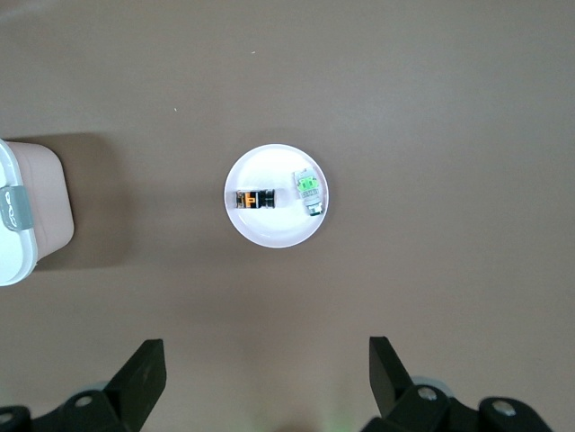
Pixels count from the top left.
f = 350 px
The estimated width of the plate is 0.186m.
